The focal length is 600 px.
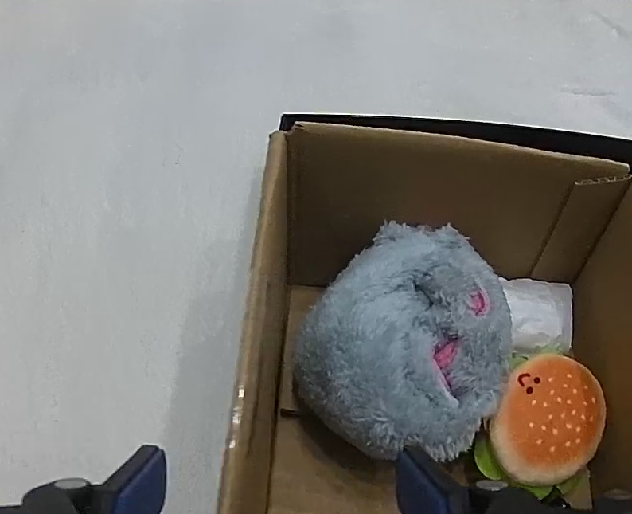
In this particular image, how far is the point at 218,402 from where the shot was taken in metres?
0.264

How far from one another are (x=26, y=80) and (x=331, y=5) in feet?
0.929

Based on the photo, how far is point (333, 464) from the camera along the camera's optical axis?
0.235 meters

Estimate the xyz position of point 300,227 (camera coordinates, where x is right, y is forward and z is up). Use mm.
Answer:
(-7, 257, 13)

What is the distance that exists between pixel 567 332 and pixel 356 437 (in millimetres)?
110

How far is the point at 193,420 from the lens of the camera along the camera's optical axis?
25.8 centimetres

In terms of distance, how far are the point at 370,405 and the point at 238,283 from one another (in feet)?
0.445

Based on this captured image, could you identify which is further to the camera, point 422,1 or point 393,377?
point 422,1

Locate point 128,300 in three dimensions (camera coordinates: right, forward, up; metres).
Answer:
(-0.098, 0.302, -0.022)

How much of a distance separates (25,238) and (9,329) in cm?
6.8

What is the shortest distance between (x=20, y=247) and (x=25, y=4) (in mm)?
385

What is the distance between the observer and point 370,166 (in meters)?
0.233

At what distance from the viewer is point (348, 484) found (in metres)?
0.230

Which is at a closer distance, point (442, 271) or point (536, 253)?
point (442, 271)

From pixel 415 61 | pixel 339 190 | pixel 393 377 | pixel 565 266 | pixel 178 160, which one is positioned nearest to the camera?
pixel 393 377

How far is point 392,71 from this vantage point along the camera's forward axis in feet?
1.476

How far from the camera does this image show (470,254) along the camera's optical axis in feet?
0.735

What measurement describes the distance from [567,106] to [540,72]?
0.048 meters

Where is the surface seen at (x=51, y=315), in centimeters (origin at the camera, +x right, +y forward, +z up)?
(-14.1, 29.5, -3.0)

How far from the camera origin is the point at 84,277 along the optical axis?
31.2 centimetres

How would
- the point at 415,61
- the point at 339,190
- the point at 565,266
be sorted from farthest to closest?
1. the point at 415,61
2. the point at 565,266
3. the point at 339,190

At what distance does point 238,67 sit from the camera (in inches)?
17.71

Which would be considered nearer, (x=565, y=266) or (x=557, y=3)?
(x=565, y=266)
